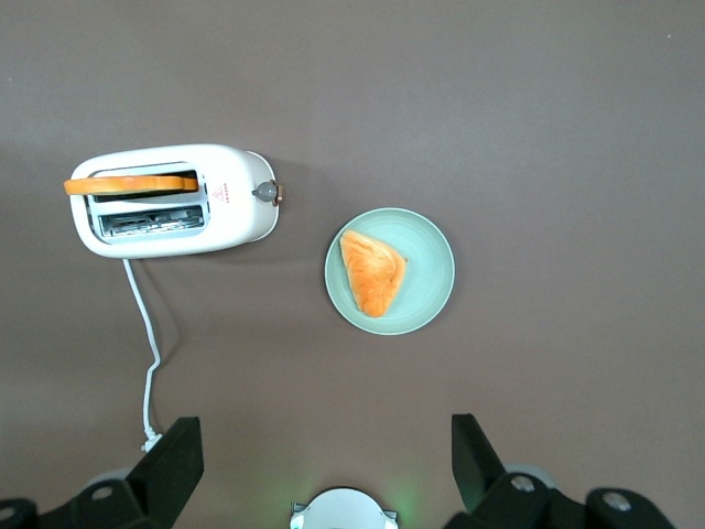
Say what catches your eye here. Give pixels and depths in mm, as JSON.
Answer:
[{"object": "button", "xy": [266, 191], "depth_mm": 520}]

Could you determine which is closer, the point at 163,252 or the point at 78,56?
the point at 163,252

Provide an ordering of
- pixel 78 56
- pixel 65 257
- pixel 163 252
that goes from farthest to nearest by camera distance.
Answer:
pixel 65 257 → pixel 78 56 → pixel 163 252

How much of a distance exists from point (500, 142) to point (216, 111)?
1.427 feet

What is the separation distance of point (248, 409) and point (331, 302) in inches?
9.28

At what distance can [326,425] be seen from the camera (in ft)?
2.369

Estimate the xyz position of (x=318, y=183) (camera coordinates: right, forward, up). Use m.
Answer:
(-0.059, 0.658, 0.127)

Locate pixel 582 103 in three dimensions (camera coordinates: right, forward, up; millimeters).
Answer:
(339, 633, 245)

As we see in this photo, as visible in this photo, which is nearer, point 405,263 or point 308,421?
point 405,263

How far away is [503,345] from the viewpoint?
0.695 metres

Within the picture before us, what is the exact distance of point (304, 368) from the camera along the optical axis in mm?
706

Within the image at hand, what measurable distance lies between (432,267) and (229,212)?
12.70 inches

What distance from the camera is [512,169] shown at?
25.59 inches

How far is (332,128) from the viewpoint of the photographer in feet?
2.114

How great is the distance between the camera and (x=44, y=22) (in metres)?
0.625

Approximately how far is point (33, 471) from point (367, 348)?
2.073 feet

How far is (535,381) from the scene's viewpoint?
705mm

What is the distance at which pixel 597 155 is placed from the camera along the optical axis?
25.42 inches
